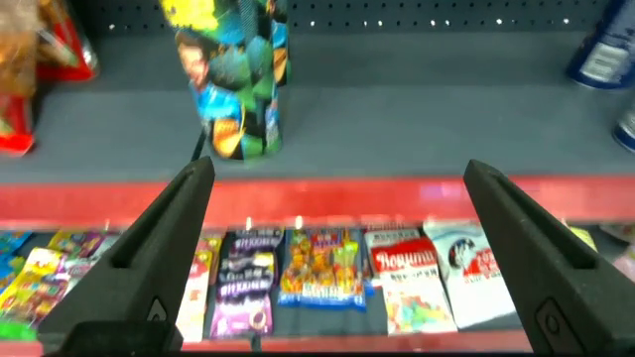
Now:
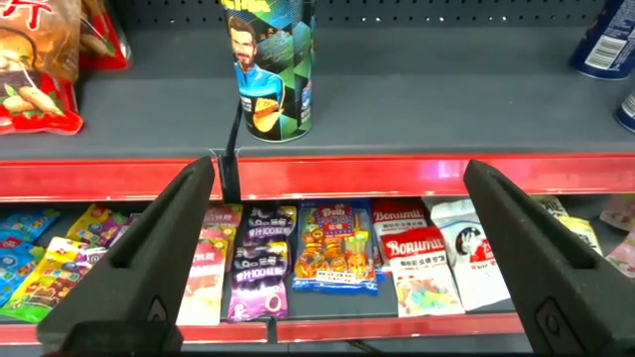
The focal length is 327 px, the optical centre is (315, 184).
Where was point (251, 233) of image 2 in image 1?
[237, 244]
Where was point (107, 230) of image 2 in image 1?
[90, 240]
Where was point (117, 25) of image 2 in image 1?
[82, 32]
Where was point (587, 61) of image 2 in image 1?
[586, 72]
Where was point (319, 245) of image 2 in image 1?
[307, 257]
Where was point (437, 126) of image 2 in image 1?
[418, 146]
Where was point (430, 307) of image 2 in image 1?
[421, 324]
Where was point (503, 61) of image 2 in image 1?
[495, 71]
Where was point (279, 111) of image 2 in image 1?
[240, 133]
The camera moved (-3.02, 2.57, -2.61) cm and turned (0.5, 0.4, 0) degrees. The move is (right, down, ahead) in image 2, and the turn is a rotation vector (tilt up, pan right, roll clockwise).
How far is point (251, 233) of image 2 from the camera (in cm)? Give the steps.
Same point in image 1: (237, 244)
Lens distortion: small
With the camera's turn undone = (237, 244) rotated by (-0.5, -0.4, 0) degrees = (234, 247)
Parallax in x = 234 − 251 = -17 px
Pixels from centre = 234 − 315 = -81 px
Depth = (focal length × move right − pixels from centre × move ahead) / parallax = (327 × (-3.02) − (-81) × (-2.61)) / (-17) = (-987.54 − 211.41) / (-17) = -1198.95 / (-17) = 70.5 cm
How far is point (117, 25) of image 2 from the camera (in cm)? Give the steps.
Same point in image 1: (82, 32)
Lens distortion: small
With the camera's turn undone = (82, 32) rotated by (-0.5, -0.4, 0) degrees = (79, 35)
Parallax in x = 79 − 117 = -38 px
Pixels from centre = 79 − 315 = -236 px
Depth = (focal length × move right − pixels from centre × move ahead) / parallax = (327 × (-3.02) − (-236) × (-2.61)) / (-38) = (-987.54 − 615.96) / (-38) = -1603.5 / (-38) = 42.2 cm
